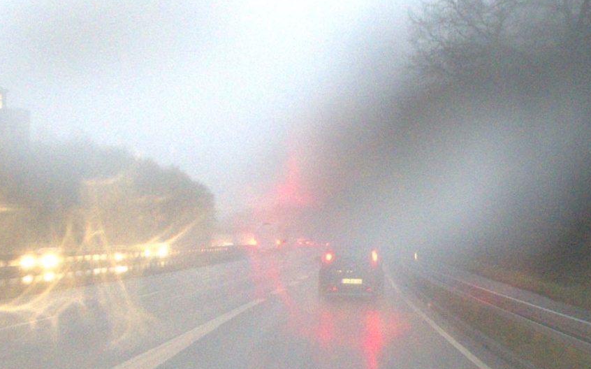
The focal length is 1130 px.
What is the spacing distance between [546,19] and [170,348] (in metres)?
32.8

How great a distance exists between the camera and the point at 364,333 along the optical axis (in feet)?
89.1

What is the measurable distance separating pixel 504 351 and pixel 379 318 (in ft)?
37.5

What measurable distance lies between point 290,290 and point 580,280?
15.4m

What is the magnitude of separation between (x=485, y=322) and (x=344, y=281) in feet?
26.9

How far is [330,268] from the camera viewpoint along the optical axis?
2717 centimetres

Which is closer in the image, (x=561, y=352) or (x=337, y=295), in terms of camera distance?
(x=561, y=352)

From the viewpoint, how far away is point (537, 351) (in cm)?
1418

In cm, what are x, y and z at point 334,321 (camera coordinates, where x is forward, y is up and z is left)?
(2712, -316, -96)

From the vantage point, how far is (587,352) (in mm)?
14006

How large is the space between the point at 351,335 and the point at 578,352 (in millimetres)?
13268

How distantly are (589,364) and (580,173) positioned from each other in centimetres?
3983

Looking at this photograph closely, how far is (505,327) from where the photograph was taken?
59.2 feet

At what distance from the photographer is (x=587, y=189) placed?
5162cm

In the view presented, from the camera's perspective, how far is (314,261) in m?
27.2

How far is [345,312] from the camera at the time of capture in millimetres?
27113

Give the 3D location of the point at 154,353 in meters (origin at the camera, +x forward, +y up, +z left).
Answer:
(15.03, -2.14, 1.86)

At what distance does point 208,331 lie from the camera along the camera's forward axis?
1838 cm

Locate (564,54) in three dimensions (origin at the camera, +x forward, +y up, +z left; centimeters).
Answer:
(4569, 505, -1097)
